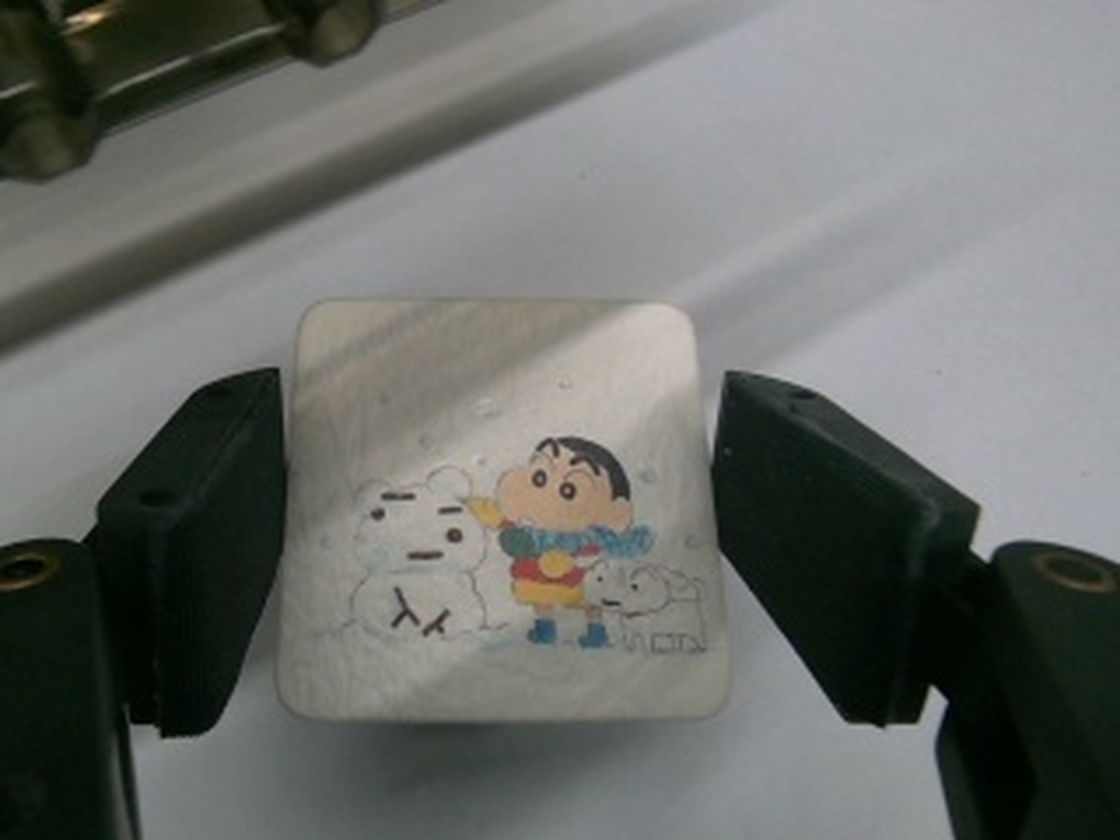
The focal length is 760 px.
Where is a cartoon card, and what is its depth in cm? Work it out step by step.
Location: (498, 565)
Edges: (288, 511), (712, 511)
Size in pixels = 712 - 288 = 424 px
Actual size: about 5.3 cm
Distance = focal length * actual size / size in pixels = 760 * 5.3 / 424 = 9.5 cm
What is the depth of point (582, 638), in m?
0.089
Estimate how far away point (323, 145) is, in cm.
15.3
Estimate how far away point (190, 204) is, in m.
0.146
